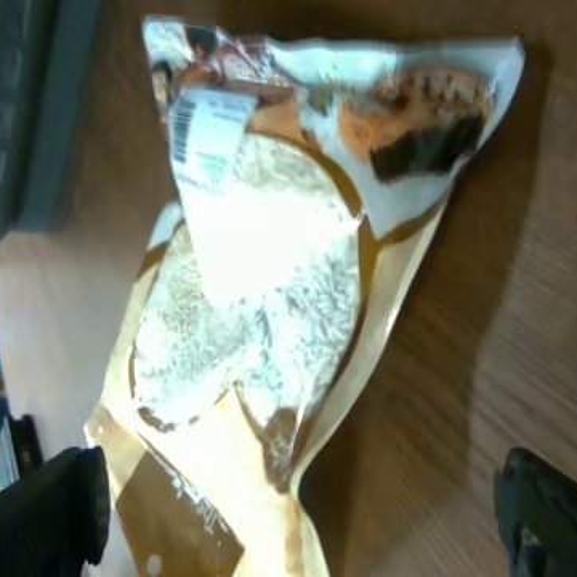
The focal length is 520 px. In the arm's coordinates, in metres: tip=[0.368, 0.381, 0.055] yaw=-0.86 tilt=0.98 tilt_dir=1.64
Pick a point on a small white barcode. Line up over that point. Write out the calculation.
Small white barcode: at (185, 104)
Spot straight below the gripper: (474, 437)
Gap right in the picture ≈ -0.099 m
Gap up in the picture ≈ 0.115 m
Picture right, in the arm's axes = (cos(yaw), sin(yaw)) = (cos(-0.86), sin(-0.86)) = (0.652, -0.758)
Picture up, in the arm's axes = (-sin(yaw), cos(yaw)) = (0.758, 0.652)
Move = gap right * picture right + gap up * picture up = -0.099 * (0.652, -0.758) + 0.115 * (0.758, 0.652) = (0.023, 0.150) m
New position = tip + move = (0.368, 0.381) + (0.023, 0.150) = (0.391, 0.531) m
Length of the move = sqrt(0.023^2 + 0.150^2) = 0.152 m
Lined up before the move (within 0.02 m)? 0.152 >= 0.02, so no
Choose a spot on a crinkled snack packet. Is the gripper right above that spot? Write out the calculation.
Crinkled snack packet: at (327, 133)
Spot straight below the gripper: (474, 437)
Gap right in the picture ≈ -0.032 m
Gap up in the picture ≈ 0.086 m
Picture right, in the arm's axes = (cos(yaw), sin(yaw)) = (cos(-0.86), sin(-0.86)) = (0.652, -0.758)
Picture up, in the arm's axes = (-sin(yaw), cos(yaw)) = (0.758, 0.652)
Move = gap right * picture right + gap up * picture up = -0.032 * (0.652, -0.758) + 0.086 * (0.758, 0.652) = (0.044, 0.080) m
New position = tip + move = (0.368, 0.381) + (0.044, 0.080) = (0.412, 0.461) m
Length of the move = sqrt(0.044^2 + 0.080^2) = 0.091 m
Lined up (within 0.02 m)? 0.091 >= 0.02, so no
